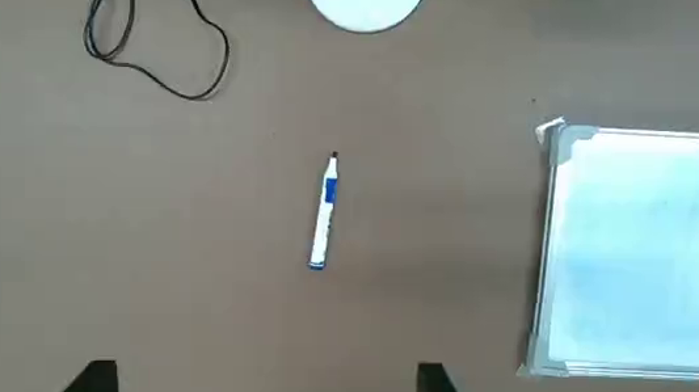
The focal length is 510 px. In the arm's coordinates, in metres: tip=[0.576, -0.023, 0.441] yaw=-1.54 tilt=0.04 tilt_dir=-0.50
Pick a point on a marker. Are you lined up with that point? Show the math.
Marker: pixel (331, 175)
Going straight down, the gripper lands at: (288, 215)
Error right in the picture ≈ 0.050 m
Error up in the picture ≈ 0.047 m
Picture right, in the arm's axes = (cos(yaw), sin(yaw)) = (cos(-1.54), sin(-1.54)) = (0.031, -1.000)
Picture up, in the arm's axes = (-sin(yaw), cos(yaw)) = (1.000, 0.031)
Move = error right × picture right + error up × picture up = 0.050 × (0.031, -1.000) + 0.047 × (1.000, 0.031) = (0.049, -0.049) m
Target = tip + move = (0.576, -0.023) + (0.049, -0.049) = (0.625, -0.072) m
Distance to move = √(0.049² + (-0.049)²) = 0.069 m
Lined up (within 0.02 m)? 0.069 ≥ 0.02, so no
